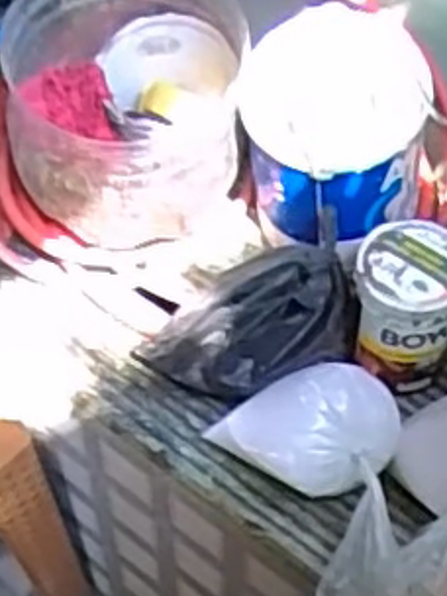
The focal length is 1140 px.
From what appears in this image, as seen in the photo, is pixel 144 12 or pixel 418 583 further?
pixel 144 12

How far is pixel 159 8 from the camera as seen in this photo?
120.0 cm

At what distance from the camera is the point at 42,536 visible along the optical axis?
1364 millimetres

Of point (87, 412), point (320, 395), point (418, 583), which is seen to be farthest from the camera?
point (87, 412)

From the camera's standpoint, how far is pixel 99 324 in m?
1.204

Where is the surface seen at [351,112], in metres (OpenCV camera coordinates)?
(0.121, -0.172, 1.104)

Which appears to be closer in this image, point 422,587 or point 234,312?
point 422,587

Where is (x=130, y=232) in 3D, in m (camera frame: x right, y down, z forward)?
(-0.095, -0.066, 1.184)

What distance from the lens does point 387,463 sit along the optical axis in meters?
1.069

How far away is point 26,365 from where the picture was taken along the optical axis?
1226 mm

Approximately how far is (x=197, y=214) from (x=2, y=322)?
0.784 feet

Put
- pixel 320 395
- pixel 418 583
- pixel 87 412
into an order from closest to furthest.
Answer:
pixel 418 583, pixel 320 395, pixel 87 412

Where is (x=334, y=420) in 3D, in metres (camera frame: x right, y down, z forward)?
(0.102, 0.113, 1.049)

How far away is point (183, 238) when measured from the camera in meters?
1.213

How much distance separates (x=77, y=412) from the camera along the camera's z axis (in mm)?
1184

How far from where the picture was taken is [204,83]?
4.064 ft

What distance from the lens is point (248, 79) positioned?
116.7 cm

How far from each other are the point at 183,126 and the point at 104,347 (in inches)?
9.49

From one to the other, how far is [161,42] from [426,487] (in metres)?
0.535

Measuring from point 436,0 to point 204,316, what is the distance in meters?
0.380

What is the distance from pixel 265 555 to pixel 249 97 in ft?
1.488

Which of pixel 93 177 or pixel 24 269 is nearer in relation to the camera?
pixel 93 177

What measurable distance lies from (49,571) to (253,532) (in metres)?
0.423
